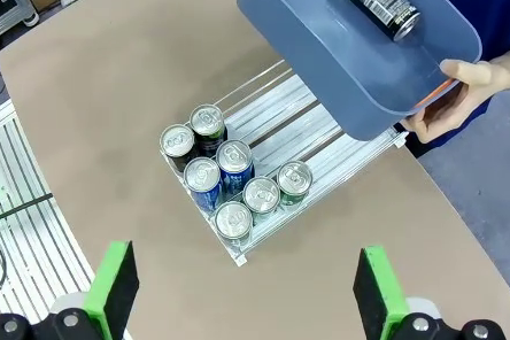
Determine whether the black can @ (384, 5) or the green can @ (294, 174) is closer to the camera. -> The black can is the nearer one.
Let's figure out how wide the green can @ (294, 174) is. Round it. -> Around 0.05 meters, I'd say.
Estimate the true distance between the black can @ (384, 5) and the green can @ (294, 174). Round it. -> I'd say 0.26 meters.
